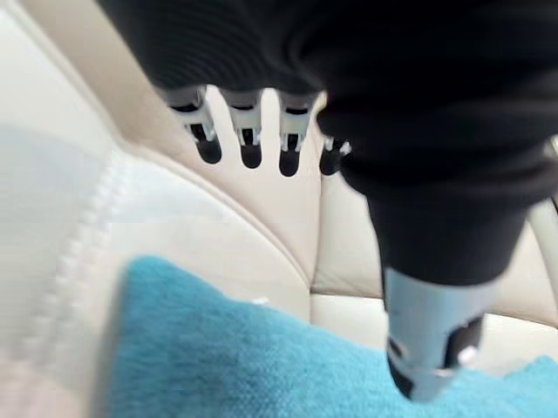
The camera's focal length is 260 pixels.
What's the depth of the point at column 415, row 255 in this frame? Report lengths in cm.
5.5 centimetres
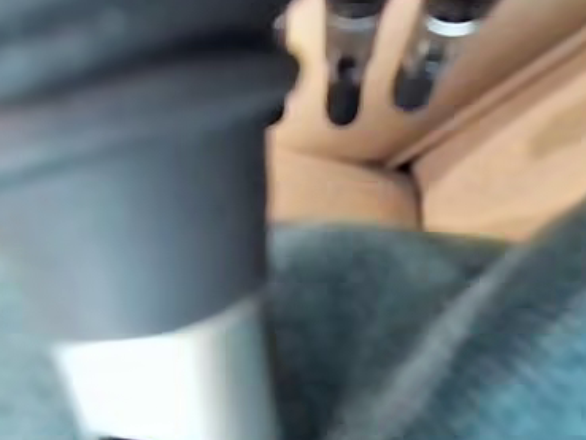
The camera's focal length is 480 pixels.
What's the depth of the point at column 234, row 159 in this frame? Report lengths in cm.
5.4 centimetres
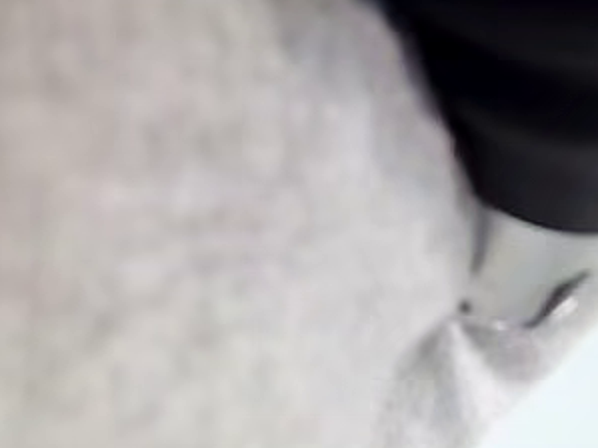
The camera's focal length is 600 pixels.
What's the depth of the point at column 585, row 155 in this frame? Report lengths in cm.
7.0 centimetres
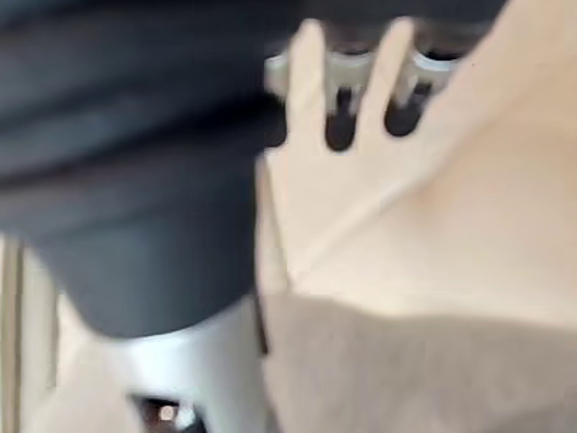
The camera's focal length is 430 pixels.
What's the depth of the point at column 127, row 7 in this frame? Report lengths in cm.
4.6 centimetres
